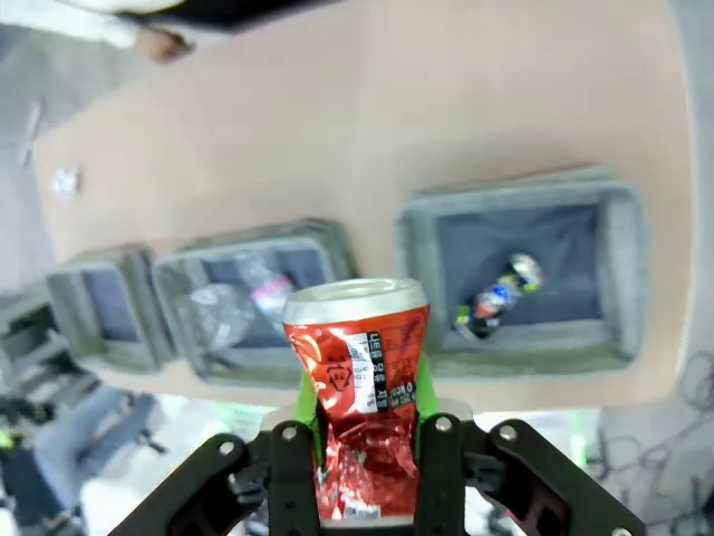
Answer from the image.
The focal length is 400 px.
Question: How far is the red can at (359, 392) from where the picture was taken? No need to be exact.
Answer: About 11 cm.

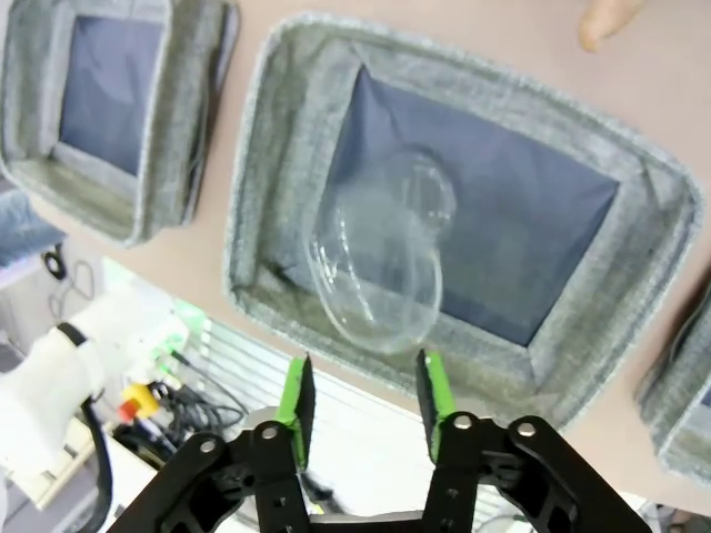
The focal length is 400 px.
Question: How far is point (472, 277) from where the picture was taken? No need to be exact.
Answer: About 31 cm.

